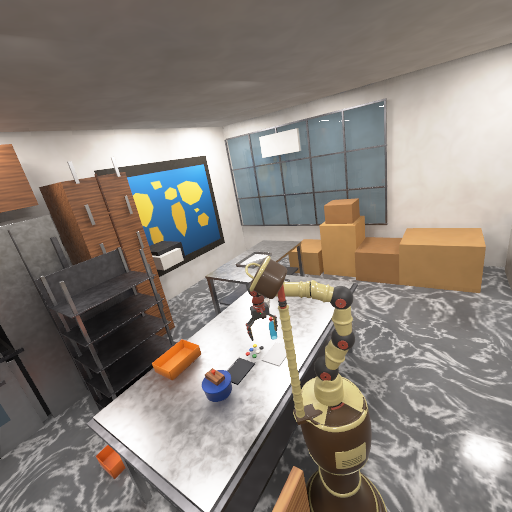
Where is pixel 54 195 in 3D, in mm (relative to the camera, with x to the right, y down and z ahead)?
(-2452, -736, 3296)

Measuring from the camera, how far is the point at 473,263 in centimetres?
383.4

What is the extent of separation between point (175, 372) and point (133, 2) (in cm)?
227.0

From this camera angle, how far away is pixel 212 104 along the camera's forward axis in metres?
3.932

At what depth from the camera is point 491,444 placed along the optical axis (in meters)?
2.102

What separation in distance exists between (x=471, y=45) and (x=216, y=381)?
4.738 m

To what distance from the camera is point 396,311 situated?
386.6 cm

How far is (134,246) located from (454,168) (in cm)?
510.3

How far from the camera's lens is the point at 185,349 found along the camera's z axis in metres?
2.374

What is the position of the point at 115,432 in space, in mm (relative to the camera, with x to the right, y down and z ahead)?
(-886, 1113, 1708)

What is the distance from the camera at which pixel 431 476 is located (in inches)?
77.83

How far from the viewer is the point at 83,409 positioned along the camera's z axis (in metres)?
3.157

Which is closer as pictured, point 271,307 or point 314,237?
point 271,307

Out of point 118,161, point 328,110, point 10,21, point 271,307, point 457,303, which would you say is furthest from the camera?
point 328,110

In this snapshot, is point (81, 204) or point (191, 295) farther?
point (191, 295)

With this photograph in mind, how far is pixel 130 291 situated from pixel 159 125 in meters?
3.160

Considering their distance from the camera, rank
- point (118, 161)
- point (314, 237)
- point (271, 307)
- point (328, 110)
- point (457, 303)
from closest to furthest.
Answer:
1. point (271, 307)
2. point (457, 303)
3. point (118, 161)
4. point (328, 110)
5. point (314, 237)

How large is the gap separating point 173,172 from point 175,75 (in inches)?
117.74

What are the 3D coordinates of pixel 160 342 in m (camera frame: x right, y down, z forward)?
(-1.161, 1.052, 3.294)

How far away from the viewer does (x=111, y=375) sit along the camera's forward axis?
2881 mm

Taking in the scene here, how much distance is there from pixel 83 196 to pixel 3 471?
2884mm

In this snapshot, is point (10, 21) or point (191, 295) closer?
point (10, 21)

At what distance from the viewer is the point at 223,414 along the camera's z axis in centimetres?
169.5
